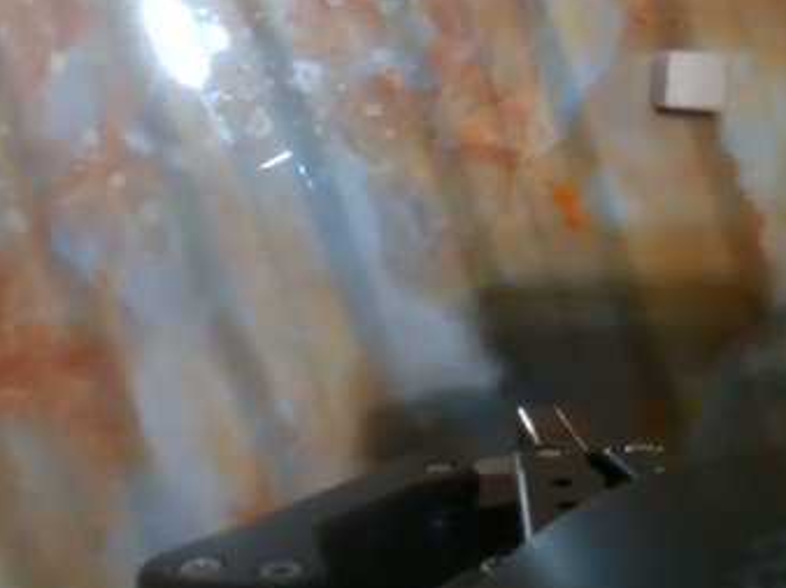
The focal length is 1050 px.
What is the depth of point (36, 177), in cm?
35.7
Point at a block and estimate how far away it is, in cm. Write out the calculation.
Position in the image: (684, 70)
Edge pixels: (654, 82), (724, 82)
Size in pixels = 724 − 654 = 70 px
Actual size ≈ 2.3 cm
Depth = focal length × actual size ÷ size in pixels = 1050 × 2.3 ÷ 70 = 34.5 cm
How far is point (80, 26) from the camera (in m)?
0.356
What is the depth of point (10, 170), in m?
0.357
